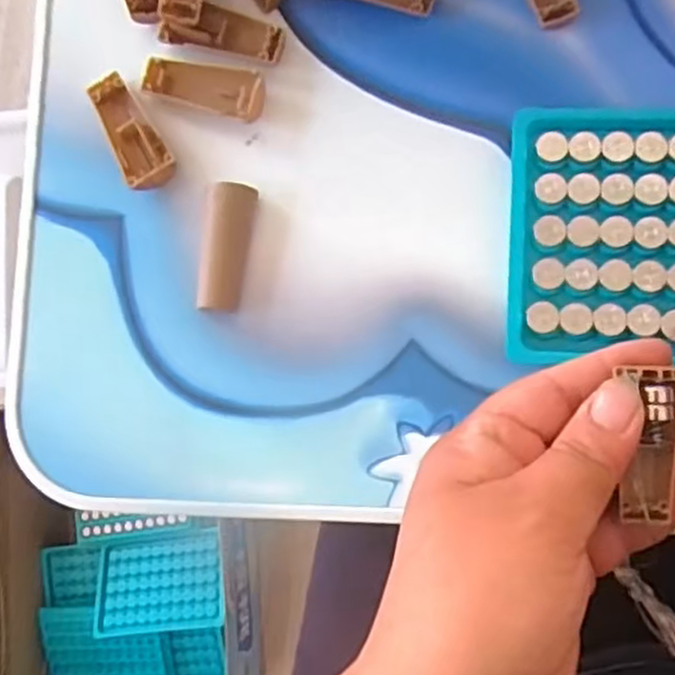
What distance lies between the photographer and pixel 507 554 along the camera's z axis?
0.194m

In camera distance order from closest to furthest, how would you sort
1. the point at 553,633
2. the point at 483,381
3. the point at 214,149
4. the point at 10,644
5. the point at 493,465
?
the point at 553,633
the point at 493,465
the point at 483,381
the point at 214,149
the point at 10,644

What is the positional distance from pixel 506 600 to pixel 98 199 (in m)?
0.220

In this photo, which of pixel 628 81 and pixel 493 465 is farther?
pixel 628 81

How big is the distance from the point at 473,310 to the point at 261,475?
0.343 ft

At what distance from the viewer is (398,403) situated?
0.274 metres

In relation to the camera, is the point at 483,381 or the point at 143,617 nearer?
the point at 483,381

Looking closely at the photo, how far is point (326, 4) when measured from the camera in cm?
29.4

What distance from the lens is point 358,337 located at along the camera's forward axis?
0.922ft

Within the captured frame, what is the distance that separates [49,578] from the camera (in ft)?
2.529

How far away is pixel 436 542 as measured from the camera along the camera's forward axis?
0.670 feet

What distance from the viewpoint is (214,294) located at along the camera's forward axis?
0.934 ft

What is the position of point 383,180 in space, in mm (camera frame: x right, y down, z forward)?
(18, -62, 287)

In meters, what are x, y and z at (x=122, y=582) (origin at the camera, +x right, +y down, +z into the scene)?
(-0.218, 0.249, 0.741)

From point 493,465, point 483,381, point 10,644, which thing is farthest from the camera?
point 10,644

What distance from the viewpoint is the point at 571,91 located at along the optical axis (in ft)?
0.907

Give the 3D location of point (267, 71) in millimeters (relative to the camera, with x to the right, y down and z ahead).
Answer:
(-28, -108, 297)

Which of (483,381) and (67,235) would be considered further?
(67,235)

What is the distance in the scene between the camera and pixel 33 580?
0.748m

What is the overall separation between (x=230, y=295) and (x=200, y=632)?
1.826 feet

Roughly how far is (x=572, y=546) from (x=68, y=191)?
236 millimetres

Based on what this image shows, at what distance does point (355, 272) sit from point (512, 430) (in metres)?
0.093

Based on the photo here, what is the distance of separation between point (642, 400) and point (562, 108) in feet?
0.377
